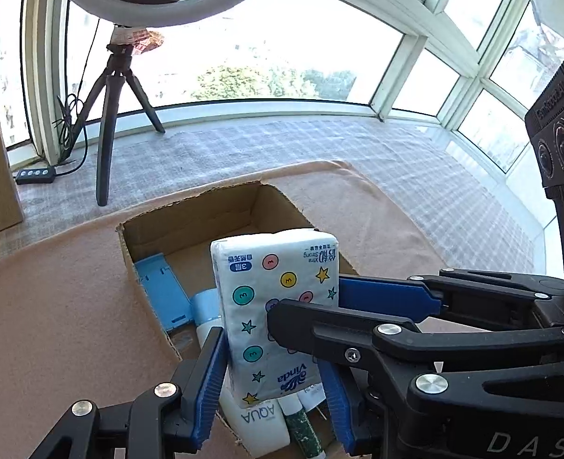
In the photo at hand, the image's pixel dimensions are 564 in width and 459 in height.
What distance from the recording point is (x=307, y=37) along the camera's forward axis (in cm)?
54.9

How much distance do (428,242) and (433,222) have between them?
8.8 cm

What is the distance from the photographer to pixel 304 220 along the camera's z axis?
0.963 ft

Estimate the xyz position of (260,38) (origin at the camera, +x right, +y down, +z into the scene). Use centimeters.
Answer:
(-3.9, -39.1, 49.1)

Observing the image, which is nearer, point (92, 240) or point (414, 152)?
point (92, 240)

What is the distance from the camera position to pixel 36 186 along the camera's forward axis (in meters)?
0.29

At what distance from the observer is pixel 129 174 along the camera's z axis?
35.9 centimetres

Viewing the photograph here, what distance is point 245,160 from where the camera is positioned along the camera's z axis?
457mm

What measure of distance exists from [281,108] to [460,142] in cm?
114.3

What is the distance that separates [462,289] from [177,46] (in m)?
0.53

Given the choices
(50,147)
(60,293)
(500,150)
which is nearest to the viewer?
(60,293)

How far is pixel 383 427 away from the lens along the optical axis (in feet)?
0.19

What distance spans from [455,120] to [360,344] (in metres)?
1.65

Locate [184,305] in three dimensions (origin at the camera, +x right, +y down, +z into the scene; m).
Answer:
(-0.088, 0.067, 0.243)

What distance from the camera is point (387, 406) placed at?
0.06 metres

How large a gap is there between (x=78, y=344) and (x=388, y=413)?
0.25 metres

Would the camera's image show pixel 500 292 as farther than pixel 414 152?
No

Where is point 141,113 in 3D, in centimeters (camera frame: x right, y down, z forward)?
(-24.4, -21.2, 43.8)

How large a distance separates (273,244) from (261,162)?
37.8 cm

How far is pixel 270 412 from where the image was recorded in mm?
183

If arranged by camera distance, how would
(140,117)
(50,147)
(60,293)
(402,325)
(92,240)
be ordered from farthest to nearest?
(140,117) → (50,147) → (92,240) → (60,293) → (402,325)

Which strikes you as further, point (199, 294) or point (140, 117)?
point (140, 117)

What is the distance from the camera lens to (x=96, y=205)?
0.30 meters
